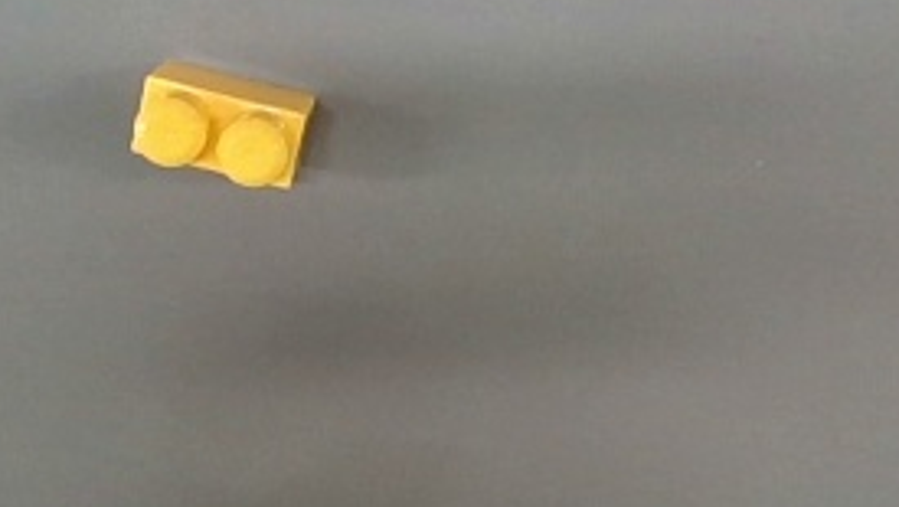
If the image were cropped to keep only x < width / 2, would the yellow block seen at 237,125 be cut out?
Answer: no
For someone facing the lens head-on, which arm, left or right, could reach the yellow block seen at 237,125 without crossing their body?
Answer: right
